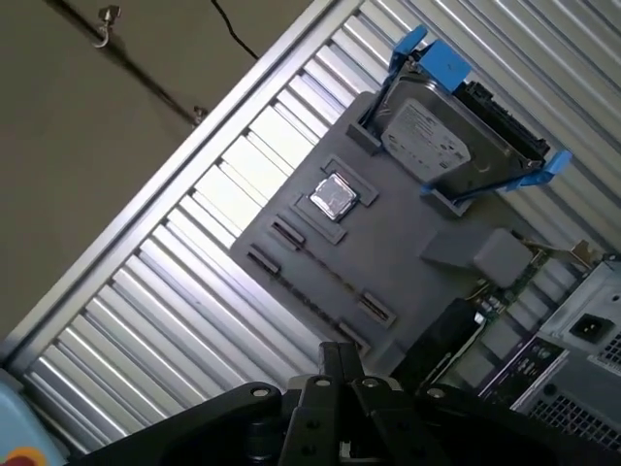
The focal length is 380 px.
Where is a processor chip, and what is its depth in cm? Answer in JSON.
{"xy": [333, 196], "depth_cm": 35.4}
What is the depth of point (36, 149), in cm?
112.4
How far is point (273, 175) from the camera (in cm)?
37.2
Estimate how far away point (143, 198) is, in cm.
37.1
